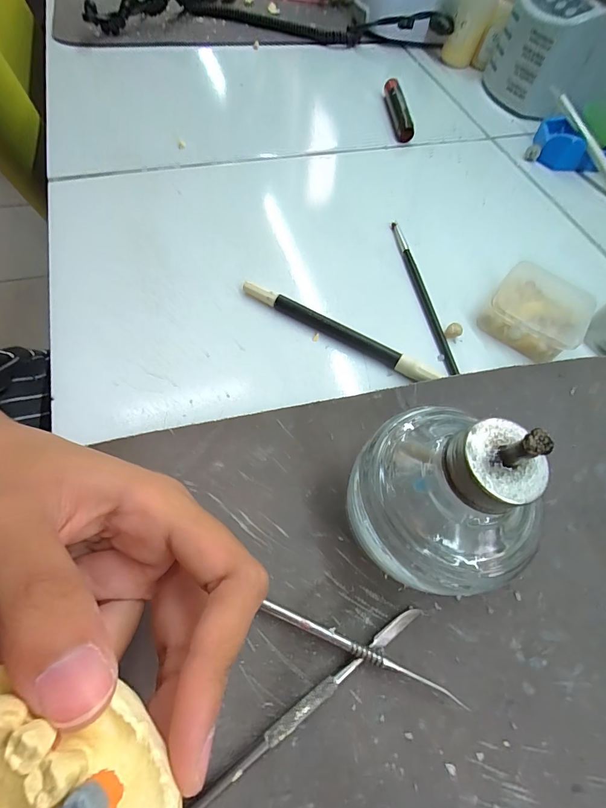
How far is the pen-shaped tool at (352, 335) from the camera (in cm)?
22.2
